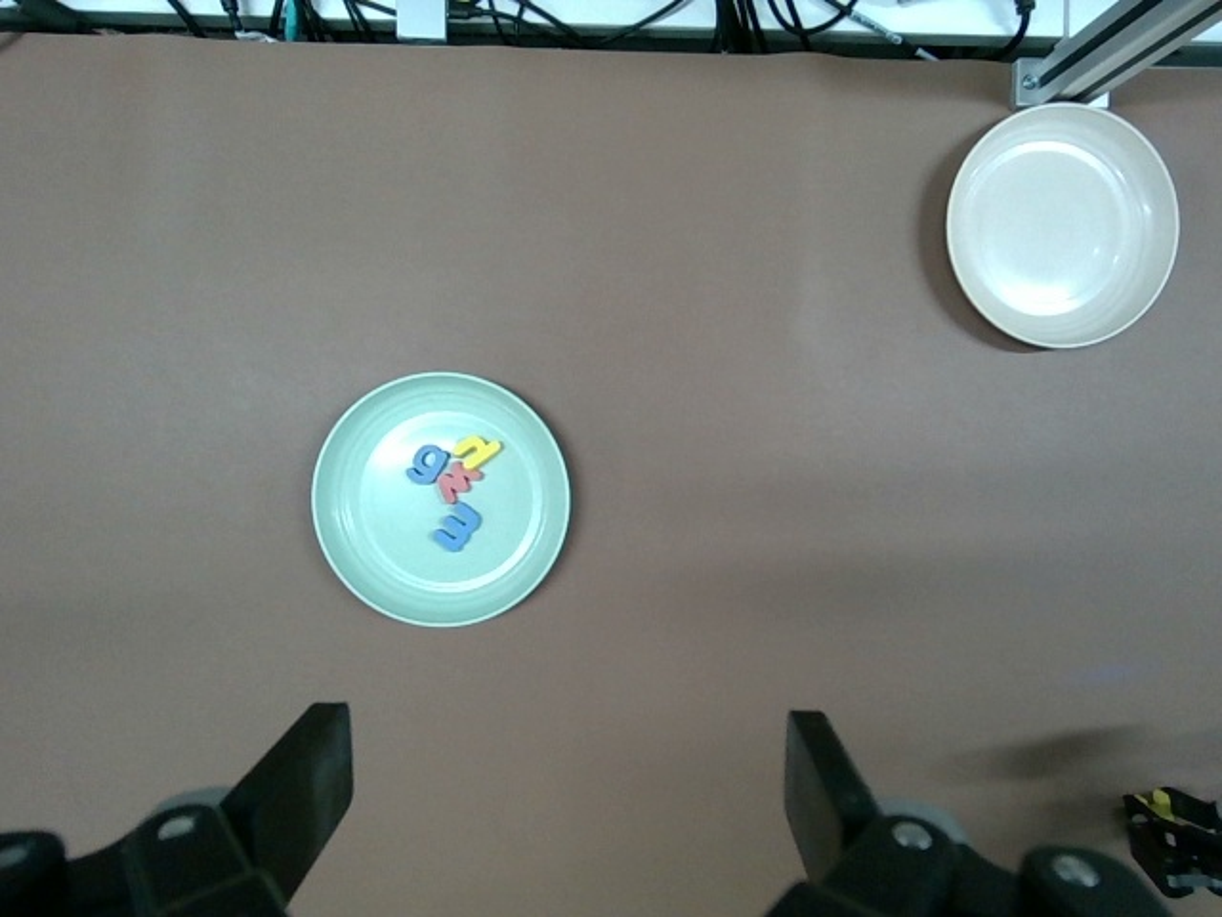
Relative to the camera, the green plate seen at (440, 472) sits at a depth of five hundred ninety-five millimetres.
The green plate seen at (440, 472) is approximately two hundred millimetres in width.
